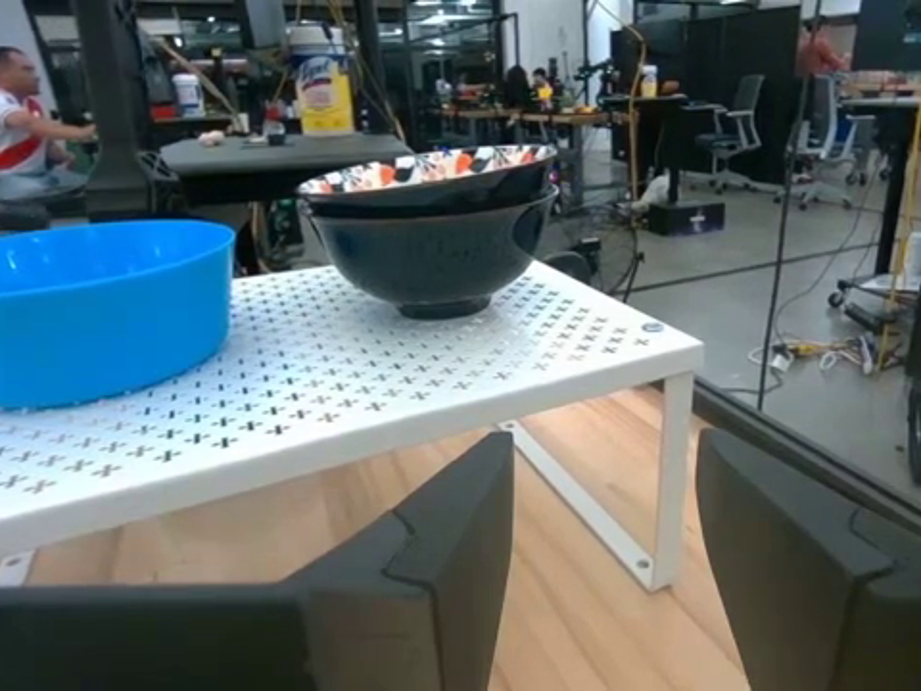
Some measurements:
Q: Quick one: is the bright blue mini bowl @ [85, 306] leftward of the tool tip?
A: yes
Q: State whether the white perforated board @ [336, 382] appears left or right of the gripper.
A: left
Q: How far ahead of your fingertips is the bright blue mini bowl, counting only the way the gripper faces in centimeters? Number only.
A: 10.3
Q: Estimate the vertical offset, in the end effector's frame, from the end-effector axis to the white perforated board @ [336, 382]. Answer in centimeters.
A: down by 4.2
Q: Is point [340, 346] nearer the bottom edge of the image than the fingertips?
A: no
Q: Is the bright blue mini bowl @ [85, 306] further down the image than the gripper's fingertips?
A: no
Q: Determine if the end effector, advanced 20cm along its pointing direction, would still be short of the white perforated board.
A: no
